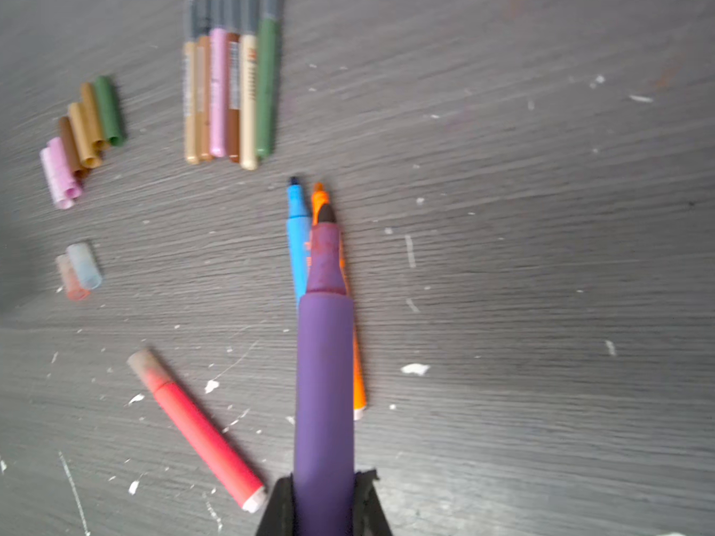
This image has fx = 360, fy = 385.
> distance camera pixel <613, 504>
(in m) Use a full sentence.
The distance between the camera and pixel <613, 504> comes out to 0.152 m.
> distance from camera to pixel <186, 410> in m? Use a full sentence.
Seen from the camera, pixel <186, 410> lies at a depth of 0.222 m.
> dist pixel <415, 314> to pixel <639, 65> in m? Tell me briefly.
The Euclidean distance from pixel <415, 314> to pixel <639, 65> measures 0.137 m.
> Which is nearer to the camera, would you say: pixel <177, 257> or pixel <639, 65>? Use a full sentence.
Comparing pixel <177, 257> with pixel <639, 65>, the nearer to the camera is pixel <639, 65>.
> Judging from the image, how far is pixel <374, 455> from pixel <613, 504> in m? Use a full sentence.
Measured in 3D, the distance from pixel <374, 455> to pixel <613, 504> is 0.101 m.
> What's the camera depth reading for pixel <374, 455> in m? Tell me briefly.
The range from the camera to pixel <374, 455> is 0.186 m.
